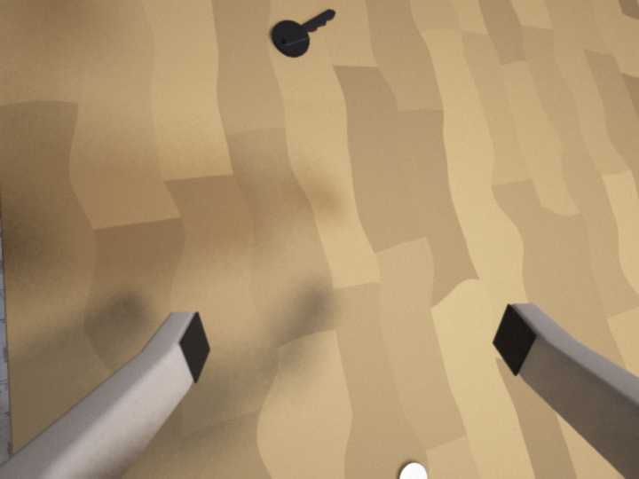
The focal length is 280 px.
further back: the key near <297, 34> or the surface at <615, 192> ... surface at <615, 192>
real distance the key near <297, 34> to the surface at <615, 192> (inches) ... 12.6
direct distance the surface at <60, 381>–the surface at <74, 303> (inches) ... 1.5
